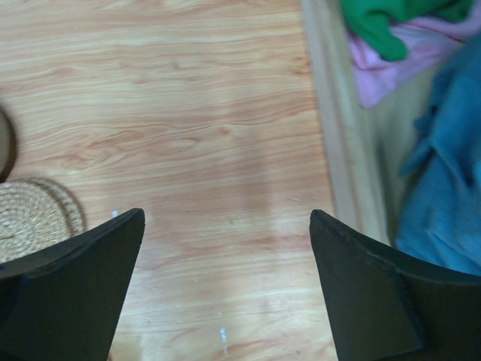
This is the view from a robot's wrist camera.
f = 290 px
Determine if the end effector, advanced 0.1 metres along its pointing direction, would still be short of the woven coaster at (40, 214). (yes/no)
no
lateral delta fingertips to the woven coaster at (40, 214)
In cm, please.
Looks like 18.2 centimetres left.
